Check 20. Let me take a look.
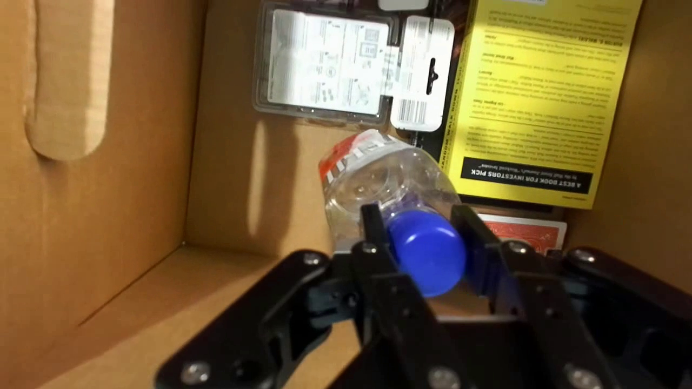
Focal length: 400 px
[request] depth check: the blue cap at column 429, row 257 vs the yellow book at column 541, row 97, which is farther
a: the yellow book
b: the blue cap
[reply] a
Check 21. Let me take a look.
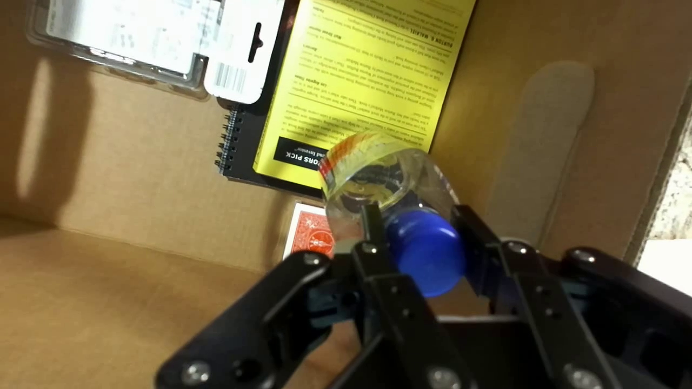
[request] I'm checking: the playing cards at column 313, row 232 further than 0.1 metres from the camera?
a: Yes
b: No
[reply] a
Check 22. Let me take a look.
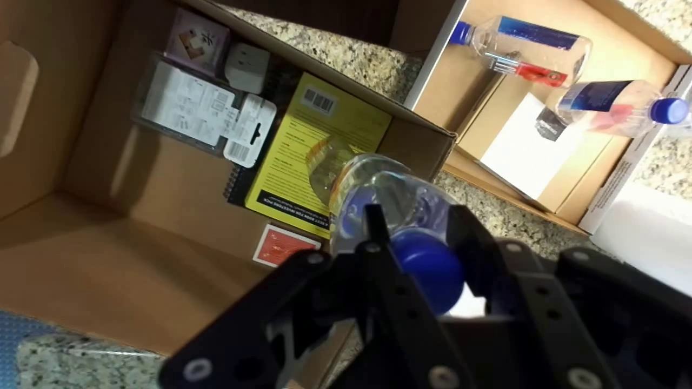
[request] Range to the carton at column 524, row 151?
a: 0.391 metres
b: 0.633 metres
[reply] b
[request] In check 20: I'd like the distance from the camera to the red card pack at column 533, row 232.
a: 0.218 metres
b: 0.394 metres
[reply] b
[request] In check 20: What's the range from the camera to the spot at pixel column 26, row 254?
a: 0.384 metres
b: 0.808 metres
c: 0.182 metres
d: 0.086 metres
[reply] c
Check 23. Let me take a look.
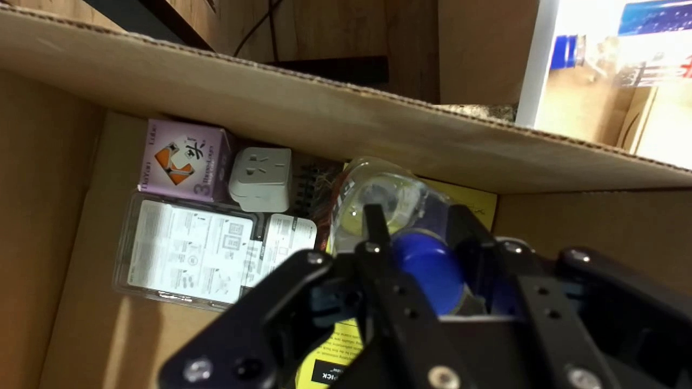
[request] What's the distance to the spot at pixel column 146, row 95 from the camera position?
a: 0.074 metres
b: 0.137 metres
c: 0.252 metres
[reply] c
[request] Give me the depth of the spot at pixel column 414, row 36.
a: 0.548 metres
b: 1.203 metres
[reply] b
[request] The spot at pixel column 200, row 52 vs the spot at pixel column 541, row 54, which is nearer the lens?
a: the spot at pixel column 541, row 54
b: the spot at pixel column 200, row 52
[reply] b
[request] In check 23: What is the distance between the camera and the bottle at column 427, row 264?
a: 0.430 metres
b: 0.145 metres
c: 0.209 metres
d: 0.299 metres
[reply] b
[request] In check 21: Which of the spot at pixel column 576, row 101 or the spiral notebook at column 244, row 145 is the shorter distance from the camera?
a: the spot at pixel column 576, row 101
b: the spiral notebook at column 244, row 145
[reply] a
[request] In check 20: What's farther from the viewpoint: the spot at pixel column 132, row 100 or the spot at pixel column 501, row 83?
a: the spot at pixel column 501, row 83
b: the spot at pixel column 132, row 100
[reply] a
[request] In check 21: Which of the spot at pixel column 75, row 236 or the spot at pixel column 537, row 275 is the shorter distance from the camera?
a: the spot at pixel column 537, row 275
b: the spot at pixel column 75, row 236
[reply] a
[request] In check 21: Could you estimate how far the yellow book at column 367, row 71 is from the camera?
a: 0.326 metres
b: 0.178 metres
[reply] a
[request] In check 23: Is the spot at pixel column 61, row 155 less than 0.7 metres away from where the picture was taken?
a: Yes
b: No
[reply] a
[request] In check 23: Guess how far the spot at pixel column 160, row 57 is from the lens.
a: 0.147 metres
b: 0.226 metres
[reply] a
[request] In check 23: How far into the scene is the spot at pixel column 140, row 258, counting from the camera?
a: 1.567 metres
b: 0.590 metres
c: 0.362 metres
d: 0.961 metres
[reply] c
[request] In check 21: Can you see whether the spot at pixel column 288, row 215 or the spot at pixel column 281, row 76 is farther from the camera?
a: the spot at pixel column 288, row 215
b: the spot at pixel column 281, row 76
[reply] a
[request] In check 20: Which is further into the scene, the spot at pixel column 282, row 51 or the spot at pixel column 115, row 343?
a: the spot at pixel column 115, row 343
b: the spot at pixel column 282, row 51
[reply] b
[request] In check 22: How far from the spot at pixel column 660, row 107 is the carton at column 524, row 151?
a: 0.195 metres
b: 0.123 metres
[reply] a
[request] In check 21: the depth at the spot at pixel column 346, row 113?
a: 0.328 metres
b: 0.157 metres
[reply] a
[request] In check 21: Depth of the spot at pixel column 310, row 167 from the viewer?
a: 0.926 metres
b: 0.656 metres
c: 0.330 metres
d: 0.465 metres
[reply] c
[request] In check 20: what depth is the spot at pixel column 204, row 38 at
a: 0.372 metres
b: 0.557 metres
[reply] a
